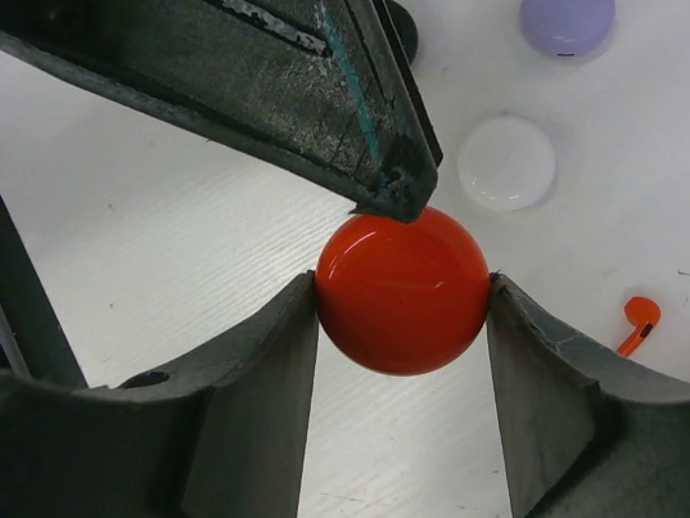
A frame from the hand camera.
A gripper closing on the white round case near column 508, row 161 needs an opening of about 4.9 cm.
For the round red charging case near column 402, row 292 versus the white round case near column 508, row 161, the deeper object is the white round case.
